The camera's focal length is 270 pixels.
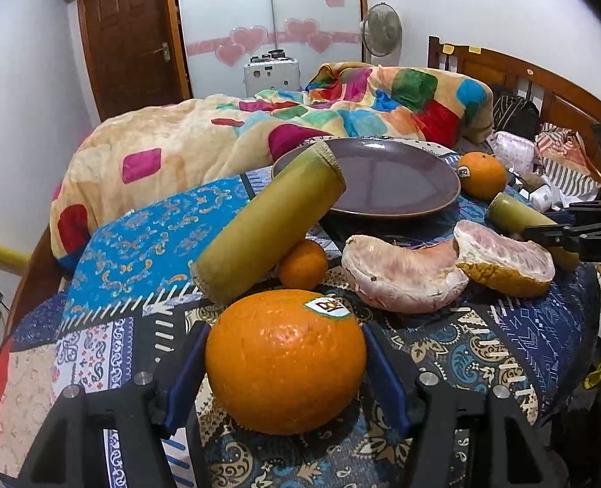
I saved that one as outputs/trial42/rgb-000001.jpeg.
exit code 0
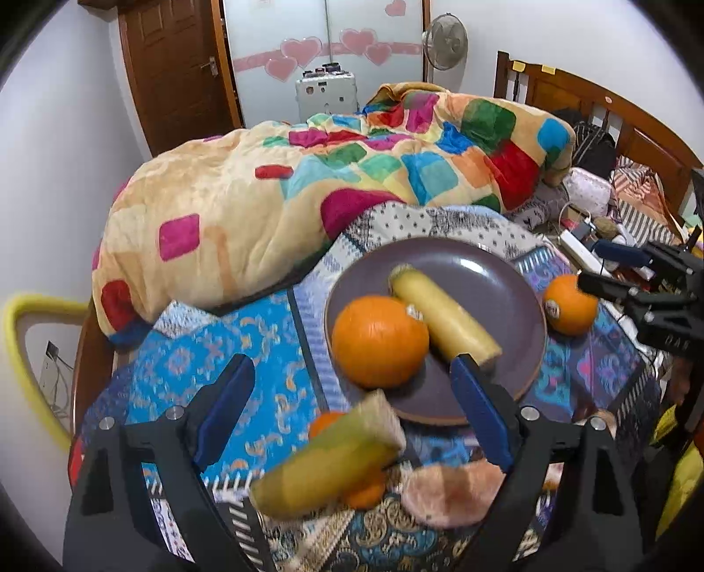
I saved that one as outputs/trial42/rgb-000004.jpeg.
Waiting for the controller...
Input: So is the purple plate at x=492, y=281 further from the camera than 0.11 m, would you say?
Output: Yes.
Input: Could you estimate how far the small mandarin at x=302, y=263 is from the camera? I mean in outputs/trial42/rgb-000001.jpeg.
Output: Estimated at 0.16 m.
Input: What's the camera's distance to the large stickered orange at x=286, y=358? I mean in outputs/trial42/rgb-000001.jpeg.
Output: Maybe 0.08 m.
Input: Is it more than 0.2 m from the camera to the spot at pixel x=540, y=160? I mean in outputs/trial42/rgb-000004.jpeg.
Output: Yes.
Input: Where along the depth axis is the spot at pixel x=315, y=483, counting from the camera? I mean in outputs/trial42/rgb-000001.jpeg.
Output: 0.08 m, roughly.
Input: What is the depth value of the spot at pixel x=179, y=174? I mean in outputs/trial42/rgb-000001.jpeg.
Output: The depth is 0.45 m.
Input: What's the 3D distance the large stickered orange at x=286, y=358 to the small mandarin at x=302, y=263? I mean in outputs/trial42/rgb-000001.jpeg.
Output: Approximately 0.08 m.
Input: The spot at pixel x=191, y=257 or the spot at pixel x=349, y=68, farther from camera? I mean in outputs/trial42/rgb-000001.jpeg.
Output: I'd go with the spot at pixel x=349, y=68.
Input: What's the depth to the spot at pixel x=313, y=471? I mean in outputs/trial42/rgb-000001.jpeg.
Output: About 0.08 m from the camera.
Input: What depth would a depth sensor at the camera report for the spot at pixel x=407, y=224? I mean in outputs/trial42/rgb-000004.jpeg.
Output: The depth is 0.39 m.
